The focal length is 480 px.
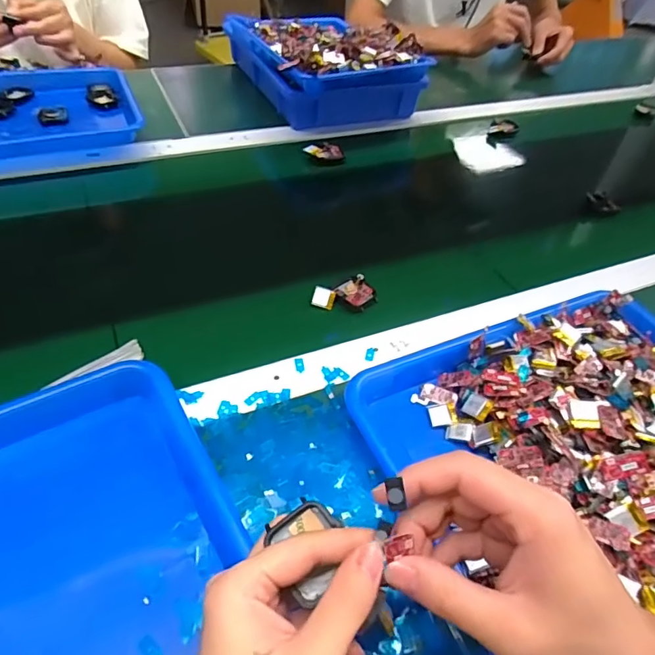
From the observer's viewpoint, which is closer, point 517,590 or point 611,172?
point 517,590

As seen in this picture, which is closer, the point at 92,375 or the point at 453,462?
the point at 453,462

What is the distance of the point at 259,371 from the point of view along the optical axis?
423mm

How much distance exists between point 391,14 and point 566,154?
0.587 m

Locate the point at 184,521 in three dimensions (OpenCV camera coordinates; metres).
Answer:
(-0.098, 0.133, 0.330)

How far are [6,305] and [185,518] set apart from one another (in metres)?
1.725

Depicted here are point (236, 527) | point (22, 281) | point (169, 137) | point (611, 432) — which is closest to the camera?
point (236, 527)

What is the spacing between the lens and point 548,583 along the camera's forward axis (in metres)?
0.204

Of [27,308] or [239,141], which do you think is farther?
[27,308]

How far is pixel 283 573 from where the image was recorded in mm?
226

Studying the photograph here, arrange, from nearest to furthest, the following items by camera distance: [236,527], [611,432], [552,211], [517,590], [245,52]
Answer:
1. [517,590]
2. [236,527]
3. [611,432]
4. [245,52]
5. [552,211]

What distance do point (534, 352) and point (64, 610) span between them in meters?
0.397

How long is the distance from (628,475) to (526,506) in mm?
162

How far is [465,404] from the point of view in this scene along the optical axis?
0.401 metres

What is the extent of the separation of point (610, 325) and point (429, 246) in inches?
29.61

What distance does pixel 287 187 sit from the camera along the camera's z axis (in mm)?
836

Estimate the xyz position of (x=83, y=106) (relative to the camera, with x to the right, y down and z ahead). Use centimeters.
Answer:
(-35.2, -31.8, 69.5)

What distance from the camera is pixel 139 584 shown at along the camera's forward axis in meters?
0.304

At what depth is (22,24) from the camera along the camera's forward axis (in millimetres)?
670

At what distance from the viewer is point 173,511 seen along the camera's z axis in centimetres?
33.5

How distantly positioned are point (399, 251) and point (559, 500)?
3.373 feet

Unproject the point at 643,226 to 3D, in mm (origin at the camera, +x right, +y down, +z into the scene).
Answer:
(715, -228, 1091)

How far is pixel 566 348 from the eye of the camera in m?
0.422
